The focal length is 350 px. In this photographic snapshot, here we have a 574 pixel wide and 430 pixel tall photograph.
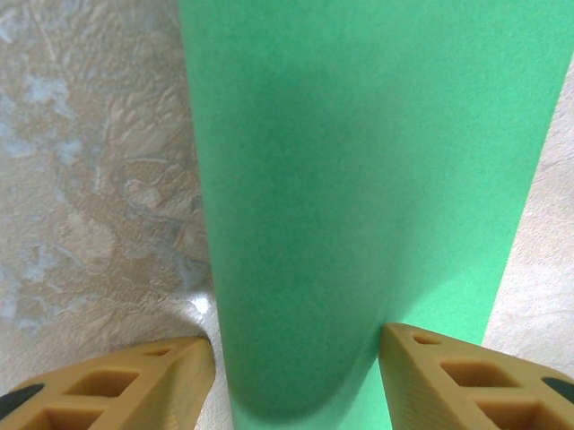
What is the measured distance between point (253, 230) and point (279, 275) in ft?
0.043

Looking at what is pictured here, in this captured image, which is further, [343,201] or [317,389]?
[317,389]

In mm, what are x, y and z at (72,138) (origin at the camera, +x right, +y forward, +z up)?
(-36, 59, 13)

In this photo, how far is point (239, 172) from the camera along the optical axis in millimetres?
67

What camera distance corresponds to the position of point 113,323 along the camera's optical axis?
0.257 ft

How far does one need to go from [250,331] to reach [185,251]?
1.05 inches

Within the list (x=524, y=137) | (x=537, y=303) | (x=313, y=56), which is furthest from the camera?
(x=537, y=303)

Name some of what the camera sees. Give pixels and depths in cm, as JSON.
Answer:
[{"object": "paper", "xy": [359, 161], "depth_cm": 7.3}]

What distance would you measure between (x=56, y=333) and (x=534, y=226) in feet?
0.414

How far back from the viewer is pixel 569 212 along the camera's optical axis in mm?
100

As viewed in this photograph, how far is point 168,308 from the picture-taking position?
8.0 cm

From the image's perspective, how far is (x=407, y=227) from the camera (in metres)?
0.085

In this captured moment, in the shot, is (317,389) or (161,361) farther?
(317,389)

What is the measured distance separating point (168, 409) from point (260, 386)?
0.097 feet

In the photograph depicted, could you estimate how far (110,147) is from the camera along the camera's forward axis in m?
0.062

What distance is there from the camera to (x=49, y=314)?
73 millimetres

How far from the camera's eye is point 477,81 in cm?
7.4

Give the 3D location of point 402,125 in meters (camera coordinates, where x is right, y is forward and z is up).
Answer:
(0.025, 0.073, 0.018)
